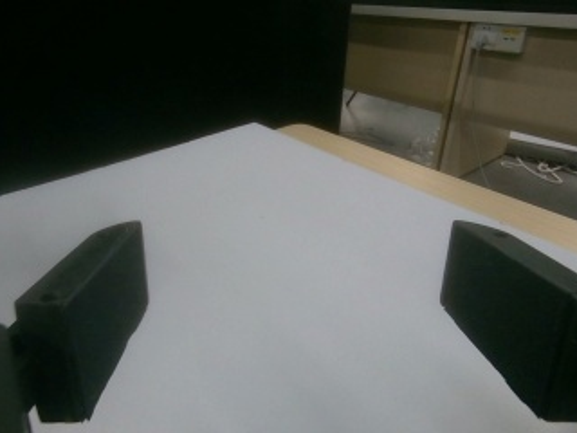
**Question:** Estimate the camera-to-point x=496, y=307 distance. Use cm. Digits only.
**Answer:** 8.4

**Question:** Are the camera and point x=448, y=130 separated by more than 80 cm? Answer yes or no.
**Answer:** yes

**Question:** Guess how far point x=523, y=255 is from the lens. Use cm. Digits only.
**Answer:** 8.2

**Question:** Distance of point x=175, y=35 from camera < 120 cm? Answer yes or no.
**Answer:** yes

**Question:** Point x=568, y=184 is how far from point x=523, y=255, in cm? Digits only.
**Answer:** 198.6

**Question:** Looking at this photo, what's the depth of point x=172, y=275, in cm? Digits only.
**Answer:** 31.9

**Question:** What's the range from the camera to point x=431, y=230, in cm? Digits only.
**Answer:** 37.0

